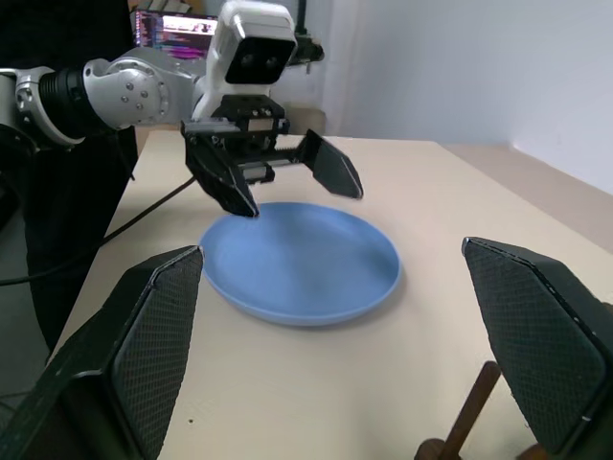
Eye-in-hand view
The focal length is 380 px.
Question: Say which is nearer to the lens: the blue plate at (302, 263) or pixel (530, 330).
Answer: pixel (530, 330)

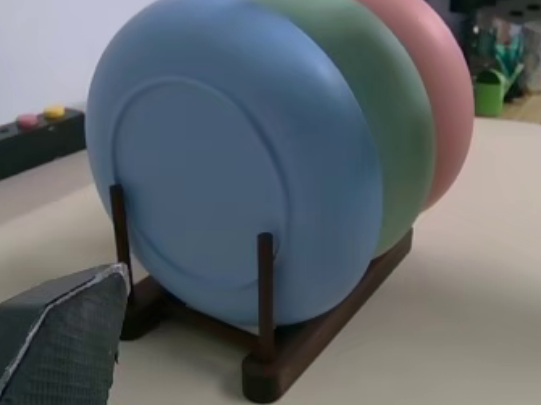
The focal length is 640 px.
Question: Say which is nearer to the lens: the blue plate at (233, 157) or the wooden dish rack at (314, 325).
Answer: the blue plate

